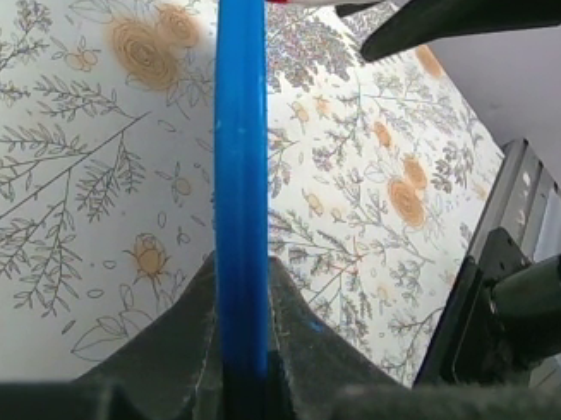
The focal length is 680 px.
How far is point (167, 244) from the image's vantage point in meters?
0.30

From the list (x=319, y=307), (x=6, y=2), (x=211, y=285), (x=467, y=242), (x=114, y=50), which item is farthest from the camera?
(x=467, y=242)

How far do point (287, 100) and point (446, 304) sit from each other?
173 mm

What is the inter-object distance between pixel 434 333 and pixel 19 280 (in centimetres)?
27.6

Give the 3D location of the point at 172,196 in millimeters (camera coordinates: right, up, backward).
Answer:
(-51, 7, -316)

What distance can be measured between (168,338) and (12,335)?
156 millimetres

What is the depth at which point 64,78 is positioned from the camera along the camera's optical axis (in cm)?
29.9

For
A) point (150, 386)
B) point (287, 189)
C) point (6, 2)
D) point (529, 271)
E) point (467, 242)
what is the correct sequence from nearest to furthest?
1. point (150, 386)
2. point (6, 2)
3. point (287, 189)
4. point (529, 271)
5. point (467, 242)

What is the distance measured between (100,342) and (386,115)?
1.085 feet

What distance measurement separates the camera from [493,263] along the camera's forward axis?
52.4 cm

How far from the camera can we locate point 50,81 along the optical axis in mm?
292

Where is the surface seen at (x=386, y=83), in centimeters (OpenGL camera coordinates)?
(8.6, 10.3, -54.9)

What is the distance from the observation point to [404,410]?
3.5 cm

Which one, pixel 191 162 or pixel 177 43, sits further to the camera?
pixel 177 43

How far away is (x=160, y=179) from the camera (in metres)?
0.31

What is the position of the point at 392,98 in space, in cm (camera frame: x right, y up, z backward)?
(8.9, 9.0, -54.2)

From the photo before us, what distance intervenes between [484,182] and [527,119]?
0.14m

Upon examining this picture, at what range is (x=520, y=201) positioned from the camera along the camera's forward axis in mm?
638

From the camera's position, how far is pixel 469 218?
0.54 meters

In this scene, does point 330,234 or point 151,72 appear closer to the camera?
point 151,72

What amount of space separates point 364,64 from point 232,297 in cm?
47.3

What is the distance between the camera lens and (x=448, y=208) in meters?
0.53

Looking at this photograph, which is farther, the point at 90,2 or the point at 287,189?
the point at 287,189
